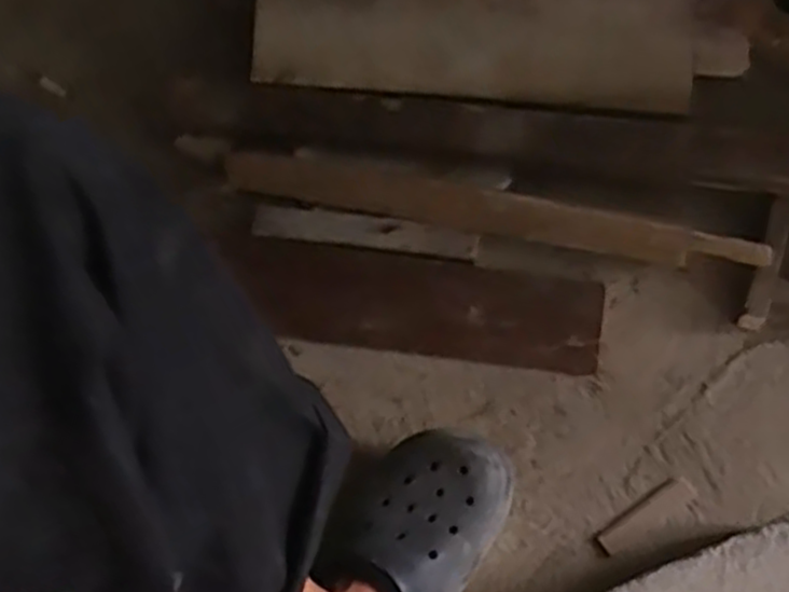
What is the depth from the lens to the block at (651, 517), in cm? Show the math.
Opposite edges: (599, 551), (692, 486)
Real span across the line of sight ≈ 9.5 cm
Apparent span = √((692 - 599)² + (551 - 486)²) = 113 px
Focal length ≈ 870 px
Depth = focal length · real span / apparent span = 870 · 9.5 / 113 = 73.1 cm
